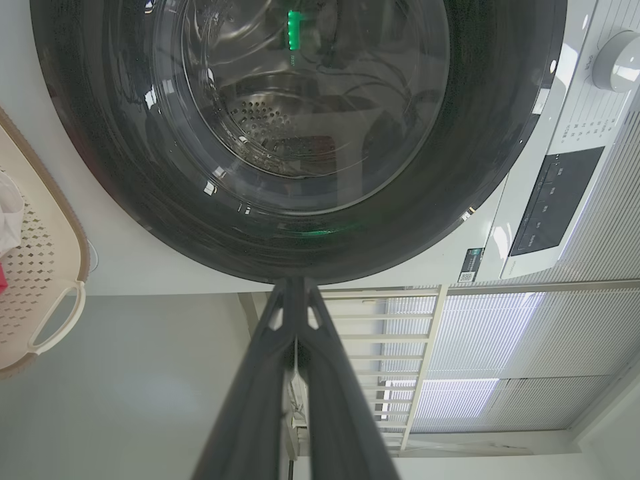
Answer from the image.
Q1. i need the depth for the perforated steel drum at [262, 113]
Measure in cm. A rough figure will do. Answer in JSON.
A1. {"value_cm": 41}

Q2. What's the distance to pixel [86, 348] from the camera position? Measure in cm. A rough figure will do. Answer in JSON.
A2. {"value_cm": 62}

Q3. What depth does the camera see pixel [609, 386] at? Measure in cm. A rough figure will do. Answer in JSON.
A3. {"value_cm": 226}

